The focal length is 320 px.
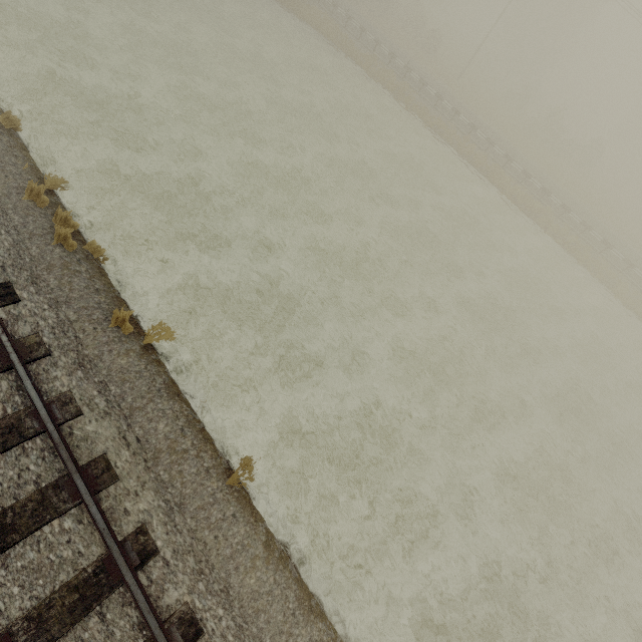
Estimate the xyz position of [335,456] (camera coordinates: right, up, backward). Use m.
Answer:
(0.40, -3.74, -8.84)

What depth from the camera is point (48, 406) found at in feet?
19.1

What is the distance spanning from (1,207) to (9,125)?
147 inches

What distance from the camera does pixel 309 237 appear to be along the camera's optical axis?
1339cm

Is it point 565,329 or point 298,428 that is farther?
point 565,329

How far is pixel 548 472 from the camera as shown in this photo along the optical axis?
37.4 ft

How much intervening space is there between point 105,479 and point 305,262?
9.11 metres

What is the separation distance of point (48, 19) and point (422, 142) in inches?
866

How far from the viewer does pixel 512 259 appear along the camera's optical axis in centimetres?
1952

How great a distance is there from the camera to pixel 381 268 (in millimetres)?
14156

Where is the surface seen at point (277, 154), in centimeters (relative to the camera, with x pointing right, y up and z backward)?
(-214, 814, -1573)

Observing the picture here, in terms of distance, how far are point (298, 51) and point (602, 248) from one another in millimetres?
27777

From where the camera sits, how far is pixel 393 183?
61.6ft

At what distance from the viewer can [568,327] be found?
17.7m

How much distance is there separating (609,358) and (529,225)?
35.2 ft

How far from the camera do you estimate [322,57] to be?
25125mm

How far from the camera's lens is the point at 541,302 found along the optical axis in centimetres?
1803

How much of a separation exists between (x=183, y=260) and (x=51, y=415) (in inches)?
230

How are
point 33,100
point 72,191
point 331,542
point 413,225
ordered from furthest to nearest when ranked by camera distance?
point 413,225
point 33,100
point 72,191
point 331,542

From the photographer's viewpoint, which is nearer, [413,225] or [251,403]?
[251,403]

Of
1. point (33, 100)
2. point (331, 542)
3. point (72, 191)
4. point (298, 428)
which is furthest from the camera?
point (33, 100)

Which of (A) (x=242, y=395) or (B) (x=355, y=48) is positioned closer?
(A) (x=242, y=395)
